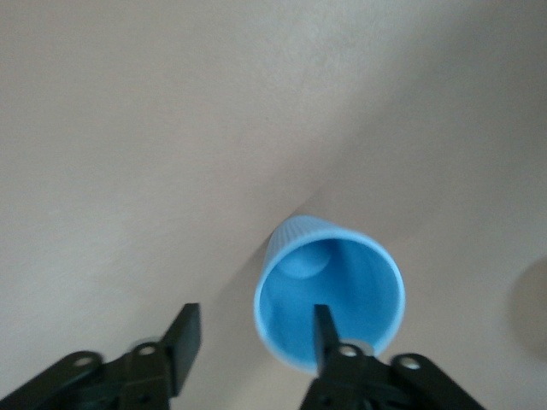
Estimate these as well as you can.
viewer distance to the standing blue cup: 25.6 cm.
pixel (68,192) z-depth: 26.3 cm.
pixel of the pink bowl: No pink bowl visible.
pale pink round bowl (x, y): Pale pink round bowl not visible.
camera range to pixel (9,257): 26.9 cm.
